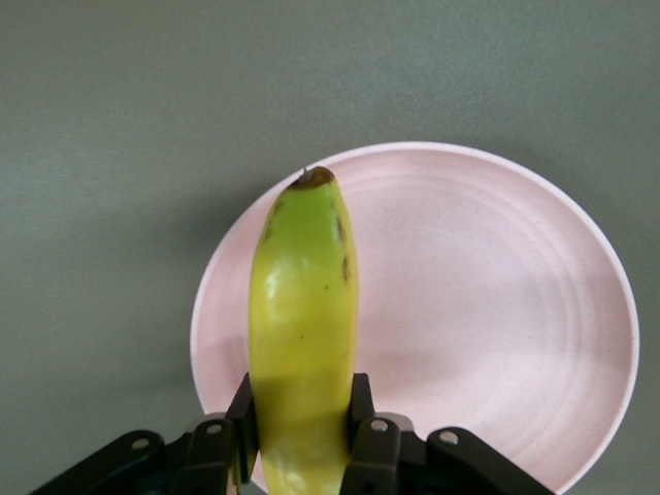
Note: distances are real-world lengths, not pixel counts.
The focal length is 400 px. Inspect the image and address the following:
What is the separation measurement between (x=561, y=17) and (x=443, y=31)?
48 millimetres

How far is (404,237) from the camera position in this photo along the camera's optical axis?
0.189 m

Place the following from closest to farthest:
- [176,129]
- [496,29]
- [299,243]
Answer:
[299,243] → [496,29] → [176,129]

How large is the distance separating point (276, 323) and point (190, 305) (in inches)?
4.28

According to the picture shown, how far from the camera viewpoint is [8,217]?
0.208 meters

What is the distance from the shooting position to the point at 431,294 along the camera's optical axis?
0.195 meters

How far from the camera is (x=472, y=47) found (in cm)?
17.1

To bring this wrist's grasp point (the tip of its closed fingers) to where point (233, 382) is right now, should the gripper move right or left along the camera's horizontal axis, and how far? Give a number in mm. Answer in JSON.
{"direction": "left", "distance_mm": 40}

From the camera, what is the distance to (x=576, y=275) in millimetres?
180

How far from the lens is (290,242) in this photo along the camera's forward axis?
11.9 centimetres

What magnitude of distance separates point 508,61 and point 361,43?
0.211 ft

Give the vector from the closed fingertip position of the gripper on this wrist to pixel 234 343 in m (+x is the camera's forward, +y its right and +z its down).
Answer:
(0.036, -0.038, -0.012)

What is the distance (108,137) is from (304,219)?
0.435ft

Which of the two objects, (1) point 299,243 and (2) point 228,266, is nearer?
(1) point 299,243

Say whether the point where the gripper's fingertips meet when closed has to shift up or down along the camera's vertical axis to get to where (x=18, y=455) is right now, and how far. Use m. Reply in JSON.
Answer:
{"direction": "down", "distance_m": 0.068}

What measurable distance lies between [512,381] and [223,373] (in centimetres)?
14.6

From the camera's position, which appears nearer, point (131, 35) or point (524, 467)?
point (131, 35)

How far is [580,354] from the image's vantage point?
18.8 centimetres

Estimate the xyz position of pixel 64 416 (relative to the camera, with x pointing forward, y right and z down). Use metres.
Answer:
(0.235, -0.160, 0.099)

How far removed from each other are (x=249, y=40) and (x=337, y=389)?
0.500 feet

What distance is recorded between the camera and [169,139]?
0.191 m

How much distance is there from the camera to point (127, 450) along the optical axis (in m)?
0.105

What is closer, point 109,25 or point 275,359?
point 275,359

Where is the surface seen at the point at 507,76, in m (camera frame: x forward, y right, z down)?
(0.173, 0.077, -0.075)

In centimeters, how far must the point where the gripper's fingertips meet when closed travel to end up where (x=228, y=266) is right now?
6.7

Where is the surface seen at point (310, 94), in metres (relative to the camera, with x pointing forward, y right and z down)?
(0.181, -0.010, -0.071)

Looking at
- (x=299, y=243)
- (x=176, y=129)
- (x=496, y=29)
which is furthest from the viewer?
(x=176, y=129)
